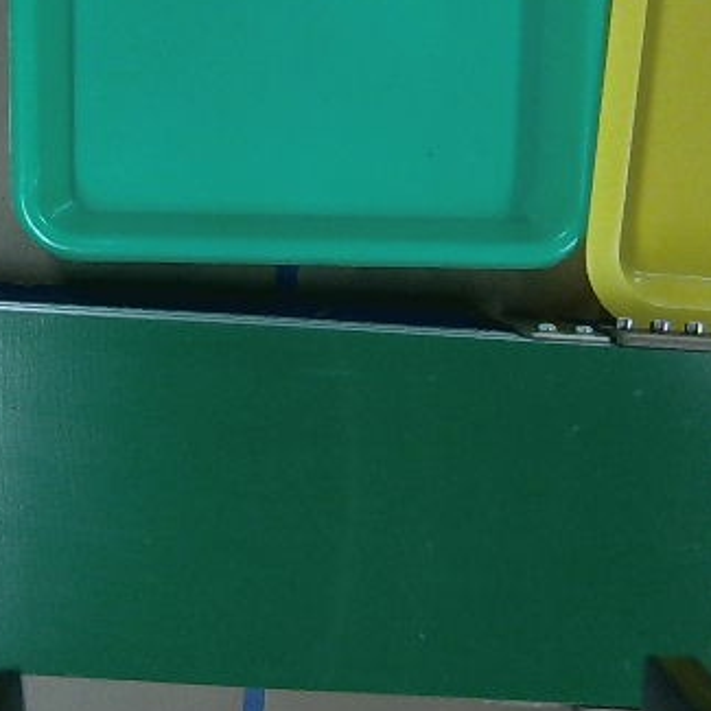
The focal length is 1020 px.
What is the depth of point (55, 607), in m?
0.417
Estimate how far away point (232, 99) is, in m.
0.455
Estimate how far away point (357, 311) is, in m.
0.460
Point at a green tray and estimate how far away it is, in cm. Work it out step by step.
Position in the image: (313, 18)
Edges: (14, 30), (604, 30)
Apparent size = 604 - 14 = 590 px
Actual size ~ 24.9 cm
Depth = focal length * actual size / apparent size = 1020 * 24.9 / 590 = 43.0 cm
